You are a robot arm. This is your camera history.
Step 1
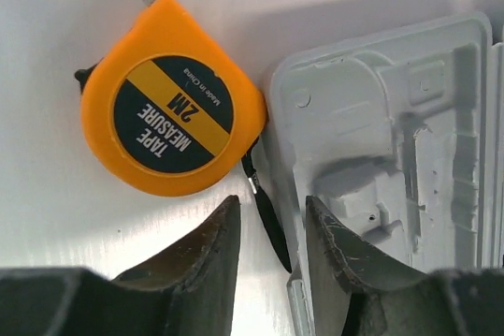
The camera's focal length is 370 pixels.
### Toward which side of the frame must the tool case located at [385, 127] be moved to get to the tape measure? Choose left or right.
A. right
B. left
B

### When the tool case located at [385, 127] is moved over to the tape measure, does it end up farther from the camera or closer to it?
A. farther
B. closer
B

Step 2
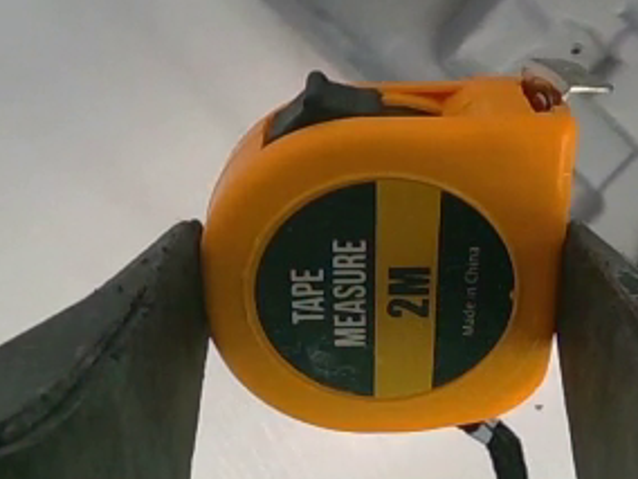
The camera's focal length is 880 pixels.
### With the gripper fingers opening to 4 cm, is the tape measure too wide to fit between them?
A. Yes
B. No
A

